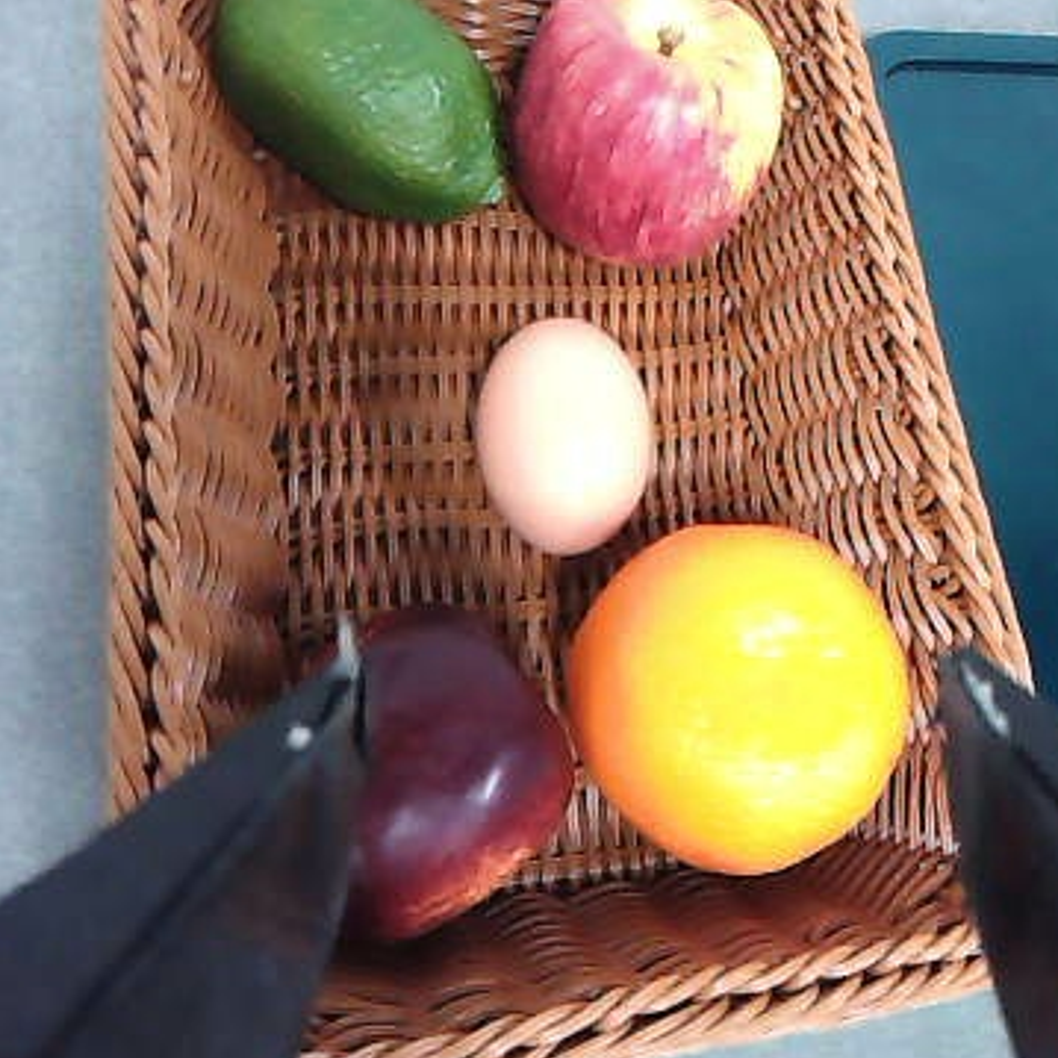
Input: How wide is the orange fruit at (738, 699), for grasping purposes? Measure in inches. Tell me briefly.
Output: The orange fruit at (738, 699) has a width of 2.9 inches.
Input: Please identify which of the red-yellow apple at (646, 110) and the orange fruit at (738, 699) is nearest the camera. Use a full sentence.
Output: Of the two, the red-yellow apple at (646, 110) and the orange fruit at (738, 699), the one nearest the camera is the orange fruit.
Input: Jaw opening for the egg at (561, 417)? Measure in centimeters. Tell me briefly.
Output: The width of the egg at (561, 417) is 4.4 centimeters.
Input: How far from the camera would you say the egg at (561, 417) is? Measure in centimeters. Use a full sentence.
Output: Measured from the camera, the egg at (561, 417) is 32.3 centimeters away.
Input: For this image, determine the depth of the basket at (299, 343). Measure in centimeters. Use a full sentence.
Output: Measured from the camera, the basket at (299, 343) is 35.3 centimeters away.
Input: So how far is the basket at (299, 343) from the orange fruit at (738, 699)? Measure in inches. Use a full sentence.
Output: The distance from the basket at (299, 343) to the orange fruit at (738, 699) is 6.0 inches.
